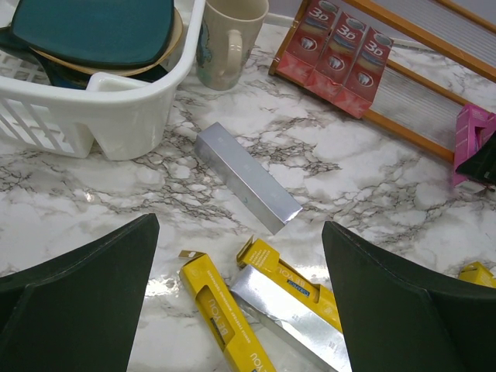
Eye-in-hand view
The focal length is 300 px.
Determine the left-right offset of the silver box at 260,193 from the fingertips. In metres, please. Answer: 0.020 m right
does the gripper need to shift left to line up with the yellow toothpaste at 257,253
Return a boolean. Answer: False
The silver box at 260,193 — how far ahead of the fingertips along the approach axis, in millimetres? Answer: 168 mm
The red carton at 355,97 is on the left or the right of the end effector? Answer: Right
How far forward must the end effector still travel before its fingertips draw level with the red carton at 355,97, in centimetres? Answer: 35.0 cm
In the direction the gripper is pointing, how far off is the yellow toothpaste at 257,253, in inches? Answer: 3.8 in
